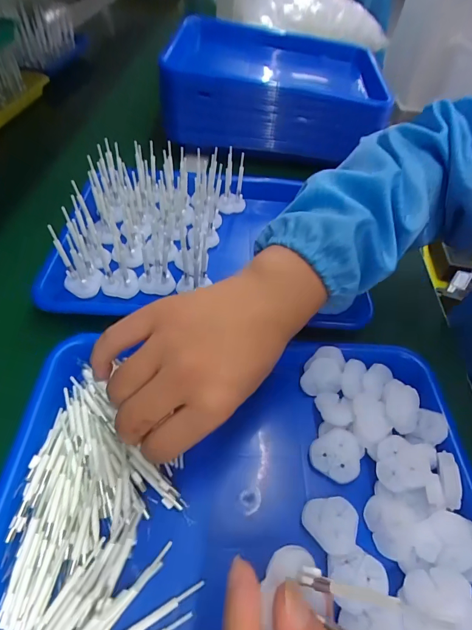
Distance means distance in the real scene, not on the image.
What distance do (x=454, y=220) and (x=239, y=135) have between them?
337mm

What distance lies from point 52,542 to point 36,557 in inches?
0.41

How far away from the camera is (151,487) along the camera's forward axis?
26.4 cm

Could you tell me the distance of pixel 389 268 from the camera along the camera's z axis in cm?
27.6

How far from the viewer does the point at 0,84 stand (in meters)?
0.582

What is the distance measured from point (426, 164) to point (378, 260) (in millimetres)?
94

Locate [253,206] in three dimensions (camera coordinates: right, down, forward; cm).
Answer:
(2.4, -15.2, 50.3)

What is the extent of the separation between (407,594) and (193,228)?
381 mm

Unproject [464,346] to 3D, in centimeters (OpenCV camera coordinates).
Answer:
(23.3, 3.2, 36.8)

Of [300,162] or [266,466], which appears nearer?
[266,466]

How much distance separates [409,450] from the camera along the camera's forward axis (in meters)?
0.265

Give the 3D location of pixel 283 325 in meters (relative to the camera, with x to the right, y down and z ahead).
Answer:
(0.034, 0.007, 0.254)

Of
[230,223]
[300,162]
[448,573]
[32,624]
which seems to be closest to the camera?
[32,624]

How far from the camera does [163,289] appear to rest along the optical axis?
0.382 meters

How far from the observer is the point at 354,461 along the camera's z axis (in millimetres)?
278

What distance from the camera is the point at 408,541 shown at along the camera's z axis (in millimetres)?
239

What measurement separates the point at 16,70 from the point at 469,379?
80.4 centimetres

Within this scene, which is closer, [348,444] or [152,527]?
[152,527]

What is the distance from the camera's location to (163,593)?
0.753 ft

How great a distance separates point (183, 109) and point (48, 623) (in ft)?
1.814

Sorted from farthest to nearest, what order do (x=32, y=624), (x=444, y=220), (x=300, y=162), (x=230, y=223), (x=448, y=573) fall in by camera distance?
(x=300, y=162)
(x=230, y=223)
(x=444, y=220)
(x=448, y=573)
(x=32, y=624)

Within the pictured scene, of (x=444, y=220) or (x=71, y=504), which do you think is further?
(x=444, y=220)

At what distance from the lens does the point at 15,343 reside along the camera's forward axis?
2.263ft
